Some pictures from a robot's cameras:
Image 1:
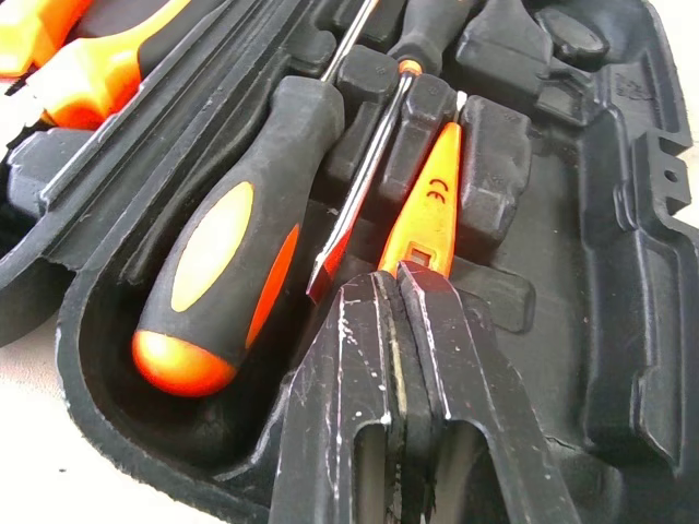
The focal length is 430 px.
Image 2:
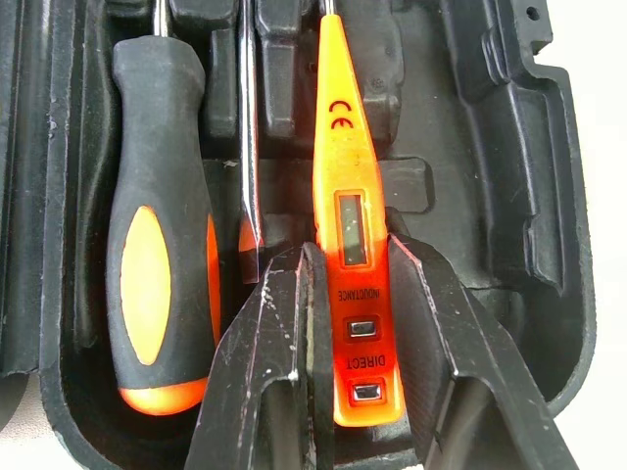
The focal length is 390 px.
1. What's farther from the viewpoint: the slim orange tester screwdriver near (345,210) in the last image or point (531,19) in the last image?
Point (531,19) in the last image, by depth.
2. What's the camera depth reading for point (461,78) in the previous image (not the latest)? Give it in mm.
160 mm, roughly.
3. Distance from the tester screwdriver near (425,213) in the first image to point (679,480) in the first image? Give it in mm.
roughly 81 mm
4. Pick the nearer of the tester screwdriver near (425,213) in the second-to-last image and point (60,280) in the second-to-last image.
Point (60,280) in the second-to-last image is closest.
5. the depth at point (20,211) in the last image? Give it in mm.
Somewhere near 80 mm.
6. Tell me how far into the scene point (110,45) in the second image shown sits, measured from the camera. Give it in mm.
Close to 97 mm.
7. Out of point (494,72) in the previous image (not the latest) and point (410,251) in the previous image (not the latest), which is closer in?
It looks like point (410,251) in the previous image (not the latest) is nearer.
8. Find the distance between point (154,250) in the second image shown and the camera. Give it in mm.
Close to 83 mm.
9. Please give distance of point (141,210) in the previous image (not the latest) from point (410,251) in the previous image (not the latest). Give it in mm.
62 mm
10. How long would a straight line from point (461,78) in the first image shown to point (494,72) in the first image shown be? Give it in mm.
Best guess: 12 mm.
